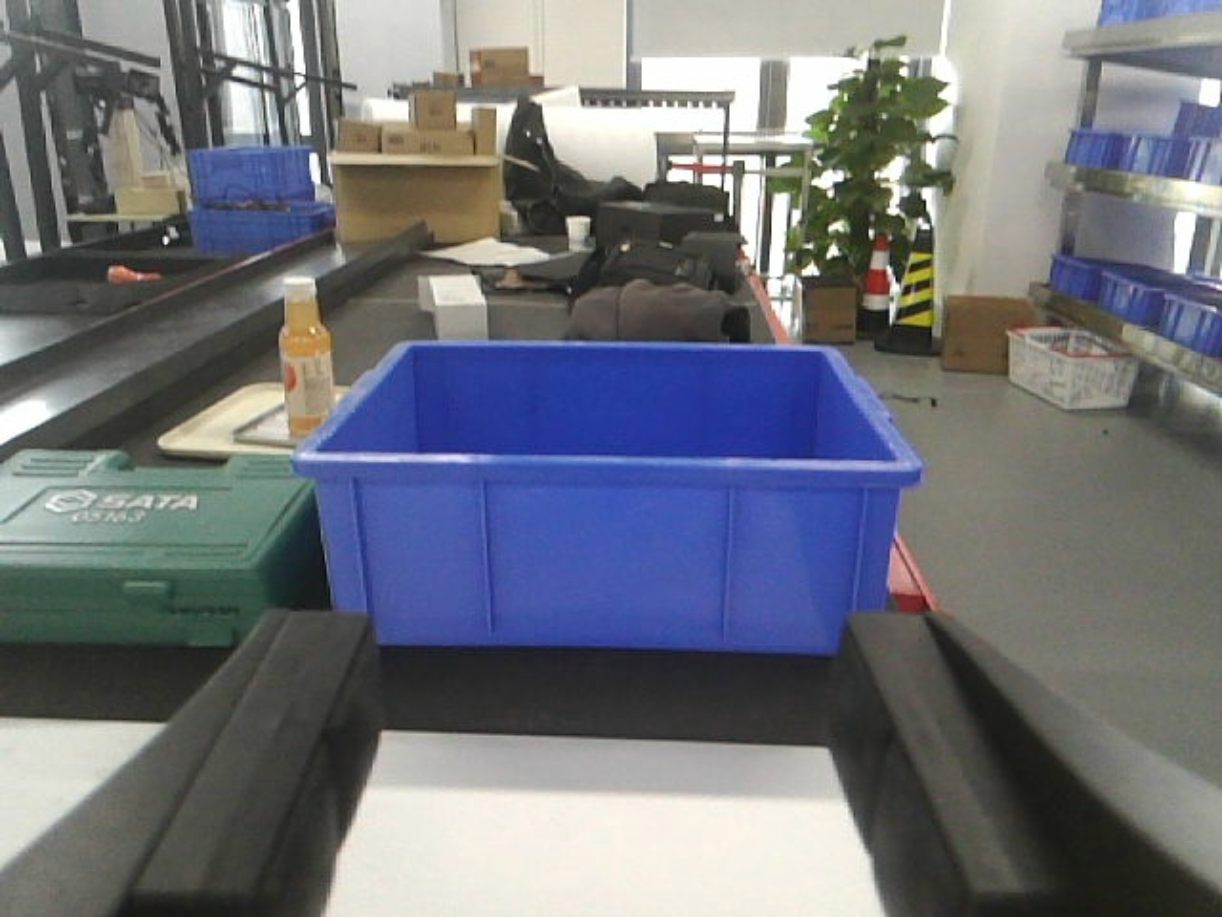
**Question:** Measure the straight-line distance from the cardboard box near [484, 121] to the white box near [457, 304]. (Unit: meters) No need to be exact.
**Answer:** 1.21

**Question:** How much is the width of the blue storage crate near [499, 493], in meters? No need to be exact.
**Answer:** 0.44

